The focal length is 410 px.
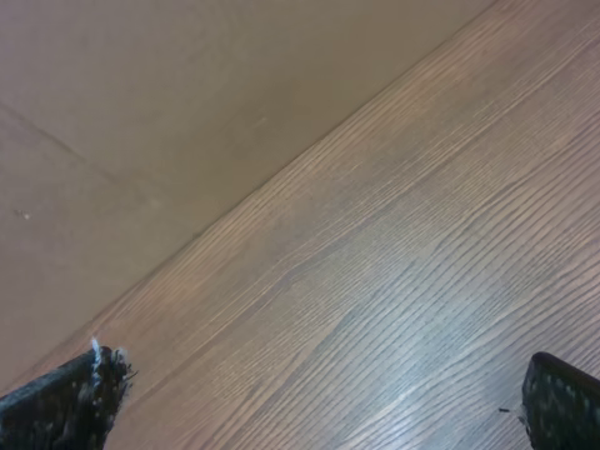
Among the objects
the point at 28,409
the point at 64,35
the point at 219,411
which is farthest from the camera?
the point at 219,411

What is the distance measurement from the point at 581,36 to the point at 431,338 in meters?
0.490

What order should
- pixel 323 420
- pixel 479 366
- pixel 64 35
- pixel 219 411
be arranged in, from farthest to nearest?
pixel 219 411, pixel 323 420, pixel 479 366, pixel 64 35

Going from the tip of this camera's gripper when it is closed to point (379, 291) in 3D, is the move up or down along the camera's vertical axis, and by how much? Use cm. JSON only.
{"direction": "down", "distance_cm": 5.4}

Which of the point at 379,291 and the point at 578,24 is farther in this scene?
the point at 578,24

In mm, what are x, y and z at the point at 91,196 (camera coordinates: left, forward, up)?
(258, 523, 35)

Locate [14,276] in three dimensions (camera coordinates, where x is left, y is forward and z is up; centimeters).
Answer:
(36.9, 55.0, -6.7)

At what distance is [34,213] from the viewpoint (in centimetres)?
50.1

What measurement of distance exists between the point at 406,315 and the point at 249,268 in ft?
0.795

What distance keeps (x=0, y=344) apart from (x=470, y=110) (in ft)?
2.526

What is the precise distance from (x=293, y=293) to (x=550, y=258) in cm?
33.5

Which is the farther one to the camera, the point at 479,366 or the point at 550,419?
the point at 479,366

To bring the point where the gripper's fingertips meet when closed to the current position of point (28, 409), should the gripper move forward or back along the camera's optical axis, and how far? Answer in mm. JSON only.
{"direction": "back", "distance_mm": 25}

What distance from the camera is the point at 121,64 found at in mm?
429

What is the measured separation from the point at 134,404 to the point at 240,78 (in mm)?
480

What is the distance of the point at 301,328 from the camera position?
552 mm

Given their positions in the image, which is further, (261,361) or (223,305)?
(223,305)

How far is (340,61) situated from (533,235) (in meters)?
0.348

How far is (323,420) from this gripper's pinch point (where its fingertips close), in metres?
0.453

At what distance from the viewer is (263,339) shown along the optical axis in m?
0.566

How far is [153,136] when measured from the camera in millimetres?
508

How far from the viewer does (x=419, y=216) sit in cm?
54.9

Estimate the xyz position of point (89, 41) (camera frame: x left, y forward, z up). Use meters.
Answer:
(0.200, 0.399, 0.175)

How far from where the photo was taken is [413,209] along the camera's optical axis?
1.826 ft

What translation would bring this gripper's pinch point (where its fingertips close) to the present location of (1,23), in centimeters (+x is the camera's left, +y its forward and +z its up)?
(25.7, 26.3, 20.5)

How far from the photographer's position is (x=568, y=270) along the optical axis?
0.457 metres

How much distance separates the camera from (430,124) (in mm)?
596
